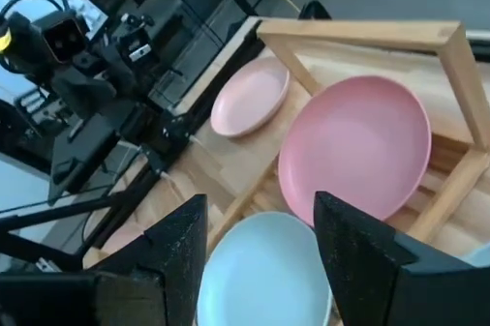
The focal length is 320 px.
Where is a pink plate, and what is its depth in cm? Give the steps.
Position in the image: (355, 152)
Opposite edges: (280, 155), (430, 143)
Apparent size = √((430 − 280)² + (155 − 143)²) = 150 px
Actual size ≈ 18.4 cm
Distance = focal length × actual size ÷ apparent size = 320 × 18.4 ÷ 150 = 39.3 cm
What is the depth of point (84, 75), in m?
0.38
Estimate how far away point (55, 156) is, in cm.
123.2
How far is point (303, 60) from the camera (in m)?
0.61
